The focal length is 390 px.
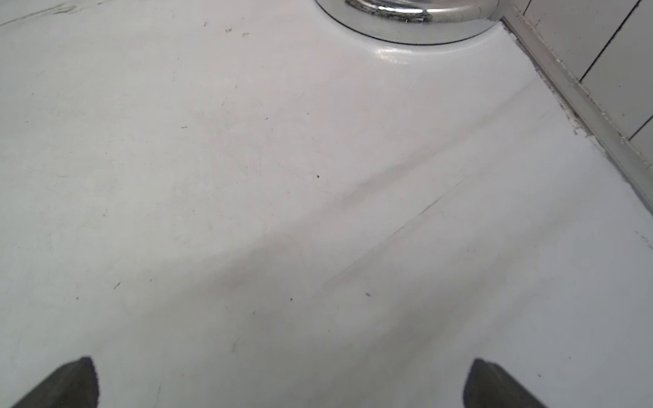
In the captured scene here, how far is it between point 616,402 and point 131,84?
273 mm

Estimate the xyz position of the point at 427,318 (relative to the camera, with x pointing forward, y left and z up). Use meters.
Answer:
(0.174, -0.040, -0.043)

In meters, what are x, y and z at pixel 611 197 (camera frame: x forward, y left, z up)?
(0.216, -0.141, 0.005)

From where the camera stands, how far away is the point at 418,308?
0.176 meters

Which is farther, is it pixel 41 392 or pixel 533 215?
pixel 533 215

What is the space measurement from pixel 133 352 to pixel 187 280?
33 millimetres

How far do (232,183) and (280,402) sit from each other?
96 mm

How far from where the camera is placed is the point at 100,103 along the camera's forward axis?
0.219 m

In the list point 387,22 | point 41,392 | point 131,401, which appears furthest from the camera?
point 387,22

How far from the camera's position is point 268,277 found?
0.577ft

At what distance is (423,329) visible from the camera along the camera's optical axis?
172mm

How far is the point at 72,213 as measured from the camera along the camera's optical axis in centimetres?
18.2

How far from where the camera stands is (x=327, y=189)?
0.662 ft

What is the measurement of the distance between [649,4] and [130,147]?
31.9cm

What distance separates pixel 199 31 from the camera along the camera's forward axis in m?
0.259

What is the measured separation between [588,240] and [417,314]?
0.092 m

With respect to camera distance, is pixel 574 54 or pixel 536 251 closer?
pixel 536 251

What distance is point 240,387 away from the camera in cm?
15.4

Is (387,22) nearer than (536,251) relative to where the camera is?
No

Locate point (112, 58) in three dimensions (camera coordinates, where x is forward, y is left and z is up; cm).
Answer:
(23.9, 14.3, 9.0)

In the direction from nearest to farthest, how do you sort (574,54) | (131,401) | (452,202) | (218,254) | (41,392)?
(41,392)
(131,401)
(218,254)
(452,202)
(574,54)

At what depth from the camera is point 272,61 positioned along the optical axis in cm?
24.8

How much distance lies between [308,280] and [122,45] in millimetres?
198
